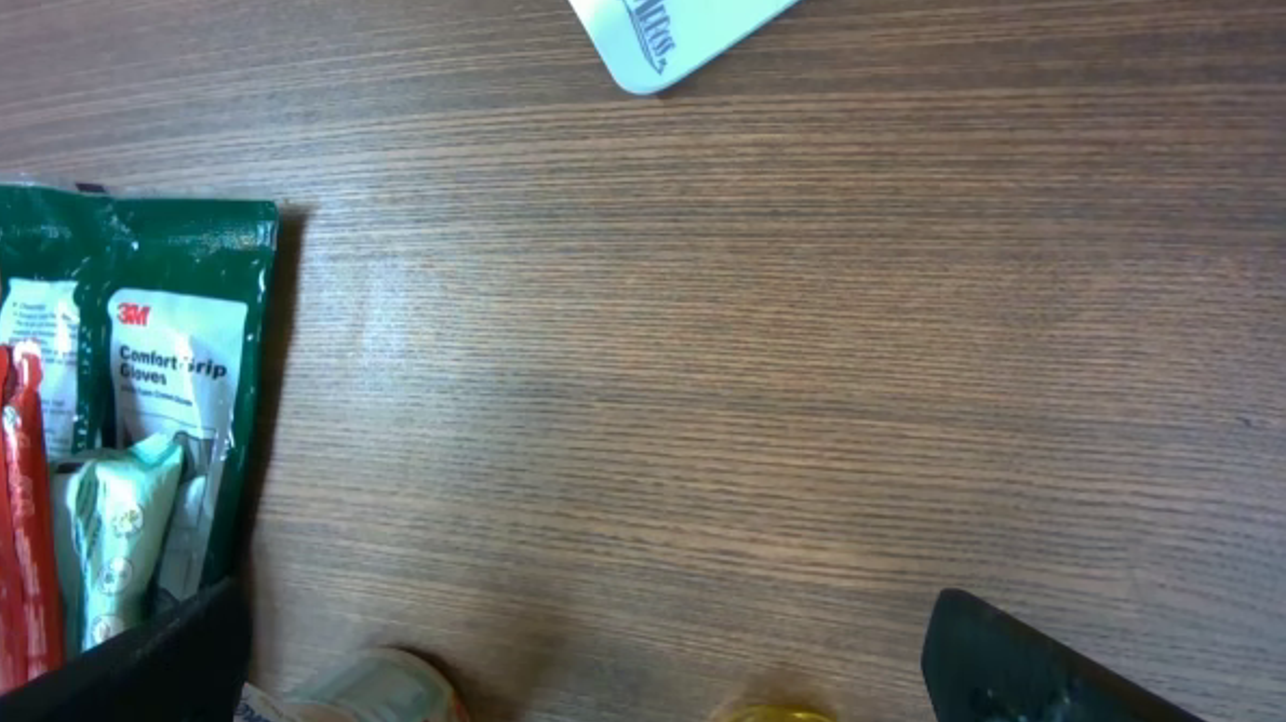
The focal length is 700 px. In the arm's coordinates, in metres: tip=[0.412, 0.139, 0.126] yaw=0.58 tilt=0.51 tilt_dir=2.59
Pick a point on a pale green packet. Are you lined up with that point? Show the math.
Pale green packet: at (111, 485)
Where the gripper would land: (688, 486)
Error right in the picture ≈ -0.203 m
Error up in the picture ≈ -0.003 m
Picture right, in the arm's axes = (cos(yaw), sin(yaw)) = (cos(0.58), sin(0.58)) = (0.836, 0.548)
Picture up, in the arm's axes = (-sin(yaw), cos(yaw)) = (-0.548, 0.836)
Move = error right · picture right + error up · picture up = -0.203 · (0.836, 0.548) + (-0.003) · (-0.548, 0.836) = (-0.168, -0.114) m
Target = tip + move = (0.412, 0.139) + (-0.168, -0.114) = (0.244, 0.025) m
Length of the move = √((-0.168)² + (-0.114)²) = 0.203 m
Lined up (within 0.02 m)? 0.203 ≥ 0.02, so no
